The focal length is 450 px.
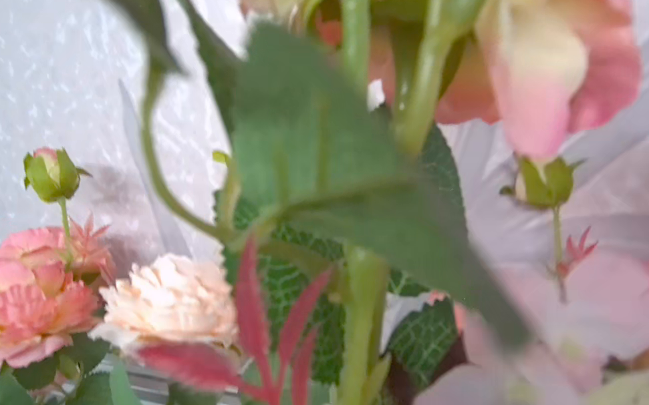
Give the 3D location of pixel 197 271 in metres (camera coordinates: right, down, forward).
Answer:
(-0.057, 0.030, 0.202)

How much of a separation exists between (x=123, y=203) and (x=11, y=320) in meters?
0.141

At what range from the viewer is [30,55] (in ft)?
1.107

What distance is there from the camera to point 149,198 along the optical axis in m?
0.336

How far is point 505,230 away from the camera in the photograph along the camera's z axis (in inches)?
10.65

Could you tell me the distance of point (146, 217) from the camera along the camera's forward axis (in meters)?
0.340

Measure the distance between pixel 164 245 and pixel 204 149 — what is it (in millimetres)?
79

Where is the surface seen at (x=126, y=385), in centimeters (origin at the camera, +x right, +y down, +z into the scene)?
(-8.0, 6.9, 18.0)

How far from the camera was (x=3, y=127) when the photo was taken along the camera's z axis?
359 millimetres

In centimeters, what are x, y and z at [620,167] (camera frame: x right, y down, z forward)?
(16.4, -1.7, 24.7)

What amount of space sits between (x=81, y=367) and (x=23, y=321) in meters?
0.049

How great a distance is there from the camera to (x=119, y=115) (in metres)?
0.328

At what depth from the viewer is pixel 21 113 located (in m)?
0.351

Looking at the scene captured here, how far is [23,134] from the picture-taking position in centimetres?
35.4

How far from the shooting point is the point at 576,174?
9.98 inches
